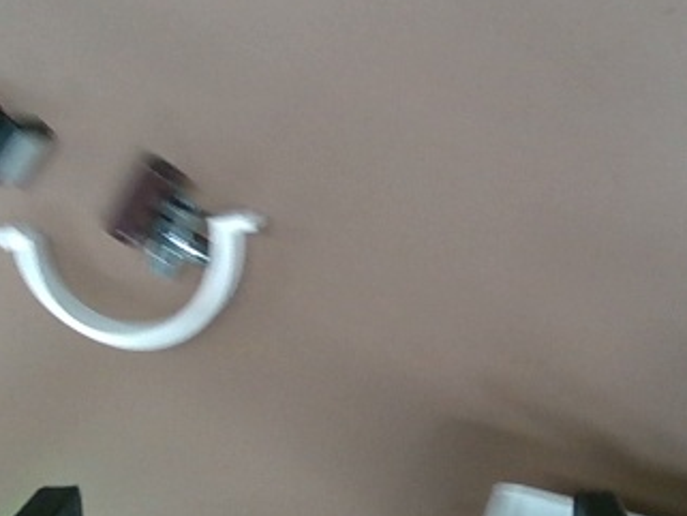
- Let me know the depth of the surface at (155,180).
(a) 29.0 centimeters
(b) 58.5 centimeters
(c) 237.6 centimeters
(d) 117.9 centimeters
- b
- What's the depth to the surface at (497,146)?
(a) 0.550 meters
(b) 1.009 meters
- a
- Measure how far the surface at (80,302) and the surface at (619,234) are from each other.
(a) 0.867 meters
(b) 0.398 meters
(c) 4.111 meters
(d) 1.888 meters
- b
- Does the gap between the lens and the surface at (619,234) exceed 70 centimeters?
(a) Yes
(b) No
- b
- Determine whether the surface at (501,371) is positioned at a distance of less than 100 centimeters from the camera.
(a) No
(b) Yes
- b
